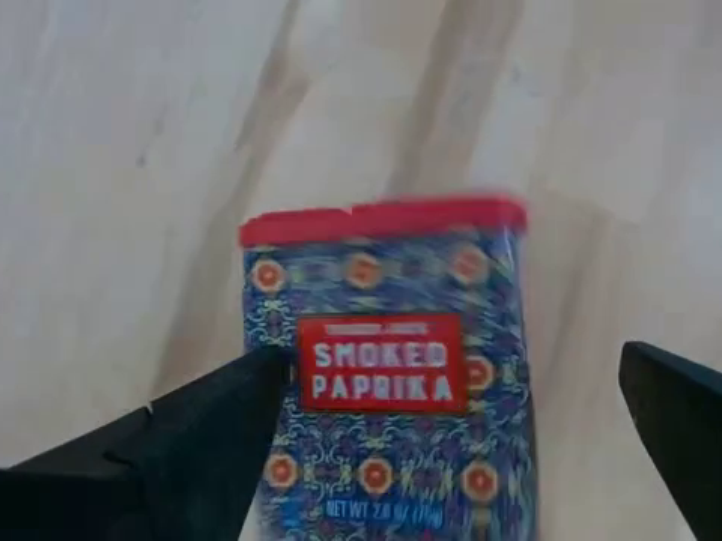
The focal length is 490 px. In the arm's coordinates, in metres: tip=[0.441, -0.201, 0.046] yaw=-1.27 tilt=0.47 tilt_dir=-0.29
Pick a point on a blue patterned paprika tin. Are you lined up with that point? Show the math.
Blue patterned paprika tin: pixel (387, 374)
Spot straight below the gripper: (449, 360)
Error right in the picture ≈ -0.014 m
Error up in the picture ≈ -0.002 m
Picture right, in the arm's axes = (cos(yaw), sin(yaw)) = (cos(-1.27), sin(-1.27)) = (0.296, -0.955)
Picture up, in the arm's axes = (-sin(yaw), cos(yaw)) = (0.955, 0.296)
Move = error right · picture right + error up · picture up = -0.014 · (0.296, -0.955) + (-0.002) · (0.955, 0.296) = (-0.006, 0.013) m
Target = tip + move = (0.441, -0.201) + (-0.006, 0.013) = (0.435, -0.188) m
Length of the move = √((-0.006)² + 0.013²) = 0.014 m
Lined up (within 0.02 m)? 0.014 < 0.02, so yes
